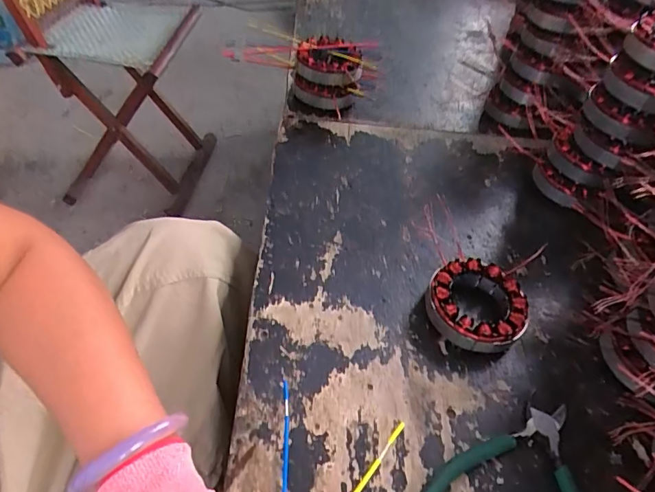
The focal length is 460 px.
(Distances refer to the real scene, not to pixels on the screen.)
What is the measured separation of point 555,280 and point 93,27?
121.9cm

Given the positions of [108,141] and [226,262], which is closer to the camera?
[226,262]

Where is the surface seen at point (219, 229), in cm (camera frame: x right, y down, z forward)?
(-11.2, -1.7, 48.3)

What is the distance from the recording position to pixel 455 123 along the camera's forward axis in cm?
64.3

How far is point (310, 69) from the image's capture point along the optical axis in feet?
1.979

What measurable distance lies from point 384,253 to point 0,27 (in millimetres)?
1891

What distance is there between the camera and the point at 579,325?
429 mm

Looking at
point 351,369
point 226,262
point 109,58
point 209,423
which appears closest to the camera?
point 351,369

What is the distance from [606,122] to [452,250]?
199 millimetres

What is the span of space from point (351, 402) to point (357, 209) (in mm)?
217

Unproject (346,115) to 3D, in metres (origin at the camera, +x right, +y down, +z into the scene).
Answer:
(0.026, -0.179, 0.639)

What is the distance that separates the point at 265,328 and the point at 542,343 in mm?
252

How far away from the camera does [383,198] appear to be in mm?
519

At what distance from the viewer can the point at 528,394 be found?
38.5 centimetres

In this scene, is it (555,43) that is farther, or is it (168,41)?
(168,41)

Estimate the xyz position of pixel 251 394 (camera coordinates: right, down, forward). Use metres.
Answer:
(-0.058, 0.113, 0.354)

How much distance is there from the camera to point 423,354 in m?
0.400

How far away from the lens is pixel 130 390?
0.897ft

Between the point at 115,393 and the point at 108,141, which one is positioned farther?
the point at 108,141

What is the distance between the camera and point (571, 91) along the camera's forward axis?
545mm

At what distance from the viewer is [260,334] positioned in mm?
391

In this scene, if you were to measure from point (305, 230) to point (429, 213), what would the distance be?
0.413ft

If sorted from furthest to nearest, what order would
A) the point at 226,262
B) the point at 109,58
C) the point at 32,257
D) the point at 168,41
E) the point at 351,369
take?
the point at 168,41 > the point at 109,58 > the point at 226,262 > the point at 351,369 > the point at 32,257
